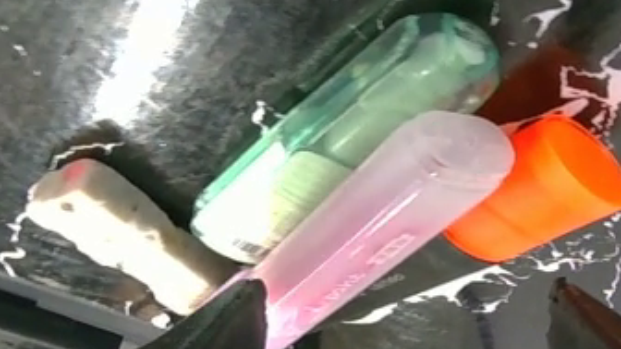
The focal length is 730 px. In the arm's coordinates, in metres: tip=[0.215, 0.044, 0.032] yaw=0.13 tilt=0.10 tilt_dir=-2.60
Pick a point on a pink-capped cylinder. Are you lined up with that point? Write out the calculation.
Pink-capped cylinder: at (442, 159)
Spot straight below the gripper: (412, 192)
Error right in the image ≈ 0.007 m
Error up in the image ≈ 0.039 m
Image right, in the arm's axes = (cos(yaw), sin(yaw)) = (cos(0.13), sin(0.13)) = (0.992, 0.130)
Image up, in the arm's axes = (-sin(yaw), cos(yaw)) = (-0.130, 0.992)
Move = error right · image right + error up · image up = 0.007 · (0.992, 0.130) + 0.039 · (-0.130, 0.992) = (0.002, 0.040) m
Target = tip + move = (0.215, 0.044) + (0.002, 0.040) = (0.217, 0.084) m
Distance to move = √(0.002² + 0.040²) = 0.040 m
Lined up (within 0.02 m)? 0.040 ≥ 0.02, so no
